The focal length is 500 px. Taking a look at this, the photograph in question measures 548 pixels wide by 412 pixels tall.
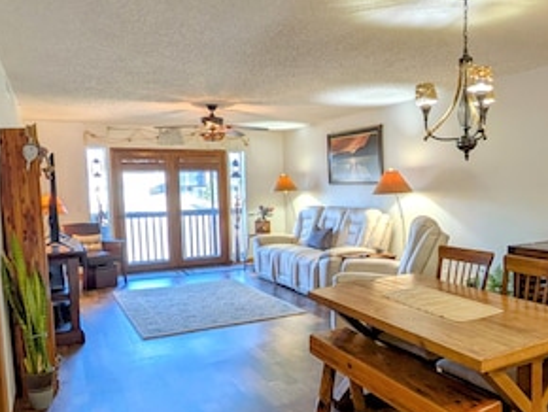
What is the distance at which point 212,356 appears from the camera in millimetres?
3872

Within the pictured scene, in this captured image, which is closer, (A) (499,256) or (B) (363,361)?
(B) (363,361)

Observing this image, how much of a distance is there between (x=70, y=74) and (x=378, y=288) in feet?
9.88

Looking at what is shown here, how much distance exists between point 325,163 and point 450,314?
5.14m

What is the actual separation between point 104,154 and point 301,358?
500 cm

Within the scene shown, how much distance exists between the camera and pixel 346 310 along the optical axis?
8.16 feet

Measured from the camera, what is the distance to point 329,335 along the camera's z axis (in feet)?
9.14

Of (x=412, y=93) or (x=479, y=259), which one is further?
(x=412, y=93)

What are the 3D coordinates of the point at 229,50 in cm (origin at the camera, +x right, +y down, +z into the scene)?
(-27, -104, 346)

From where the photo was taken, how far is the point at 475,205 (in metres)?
4.65

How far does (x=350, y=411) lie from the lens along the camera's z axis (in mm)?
2831

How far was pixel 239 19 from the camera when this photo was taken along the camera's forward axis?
286 centimetres

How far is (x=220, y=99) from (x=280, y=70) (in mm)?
1440

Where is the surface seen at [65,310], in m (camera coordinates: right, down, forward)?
(-1.78, 0.93, 4.54)

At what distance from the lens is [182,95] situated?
16.8 ft

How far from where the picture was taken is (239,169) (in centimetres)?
831

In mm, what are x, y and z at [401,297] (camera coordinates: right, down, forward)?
(696, 494, 2586)

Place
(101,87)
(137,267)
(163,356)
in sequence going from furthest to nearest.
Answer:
1. (137,267)
2. (101,87)
3. (163,356)

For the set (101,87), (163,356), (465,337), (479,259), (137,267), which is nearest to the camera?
(465,337)

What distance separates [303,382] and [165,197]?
512cm

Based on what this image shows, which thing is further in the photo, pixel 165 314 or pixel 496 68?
pixel 165 314

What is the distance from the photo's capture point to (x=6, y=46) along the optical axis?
11.2 feet

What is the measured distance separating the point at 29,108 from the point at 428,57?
15.1ft
